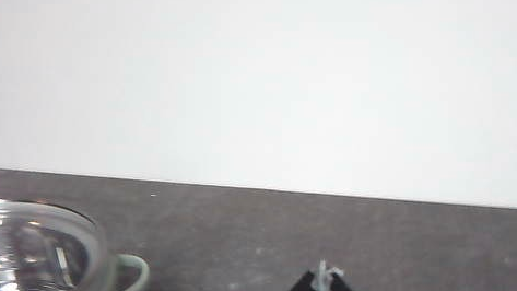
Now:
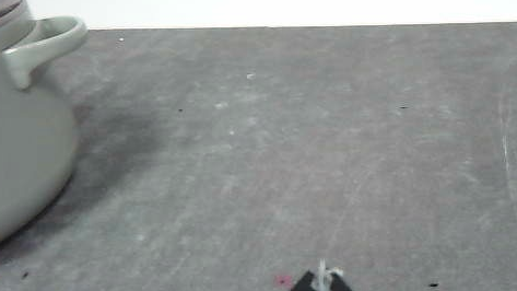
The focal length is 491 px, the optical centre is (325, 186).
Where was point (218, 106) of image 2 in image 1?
[231, 287]
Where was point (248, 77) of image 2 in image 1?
[257, 252]
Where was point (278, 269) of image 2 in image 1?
out of view
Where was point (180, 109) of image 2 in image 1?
[201, 288]
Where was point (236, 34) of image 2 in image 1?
[249, 197]
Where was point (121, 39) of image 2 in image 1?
[153, 195]
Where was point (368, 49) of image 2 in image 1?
[357, 227]
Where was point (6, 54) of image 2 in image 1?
out of view
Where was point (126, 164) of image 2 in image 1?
out of view
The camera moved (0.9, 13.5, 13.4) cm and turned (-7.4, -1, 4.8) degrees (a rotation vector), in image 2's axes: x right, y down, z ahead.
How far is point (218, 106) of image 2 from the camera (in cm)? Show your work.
Match in image 1: (231, 287)
Lens distortion: small
Without the rotation = (231, 287) rotated by (7.4, 1, -4.8) degrees = (247, 229)
Disparity in y = 229 − 106 = 123 px
Pixels from centre = 229 − 186 = 43 px
Depth = (focal length × move down − pixels from centre × move ahead) ÷ disparity = (491 × 13.5 − 43 × 13.4) ÷ 123 = (6628.5 − 576.2) ÷ 123 = 6052.3 ÷ 123 = 49.2 cm
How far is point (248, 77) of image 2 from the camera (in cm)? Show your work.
Match in image 1: (257, 252)
Lens distortion: small
Without the rotation = (257, 252) rotated by (7.4, 1, -4.8) degrees = (269, 193)
Disparity in y = 193 − 77 = 116 px
Pixels from centre = 193 − 186 = 7 px
Depth = (focal length × move down − pixels from centre × move ahead) ÷ disparity = (491 × 13.5 − 7 × 13.4) ÷ 116 = (6628.5 − 93.8) ÷ 116 = 6534.7 ÷ 116 = 56.3 cm
